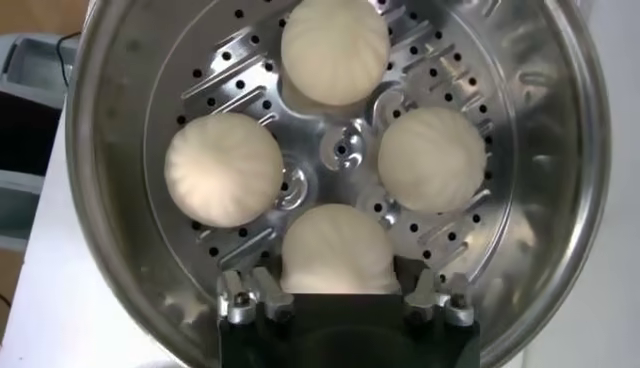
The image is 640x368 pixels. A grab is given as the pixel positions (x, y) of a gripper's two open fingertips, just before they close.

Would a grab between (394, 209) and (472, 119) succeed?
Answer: Yes

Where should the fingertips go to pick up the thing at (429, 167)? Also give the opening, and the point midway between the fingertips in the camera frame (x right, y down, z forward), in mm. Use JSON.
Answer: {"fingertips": [[413, 99], [441, 224]], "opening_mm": 90, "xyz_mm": [74, -16, 231]}

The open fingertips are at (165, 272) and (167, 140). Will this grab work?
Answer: No

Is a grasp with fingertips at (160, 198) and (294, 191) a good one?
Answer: No

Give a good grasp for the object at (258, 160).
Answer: [[203, 234], [251, 107]]

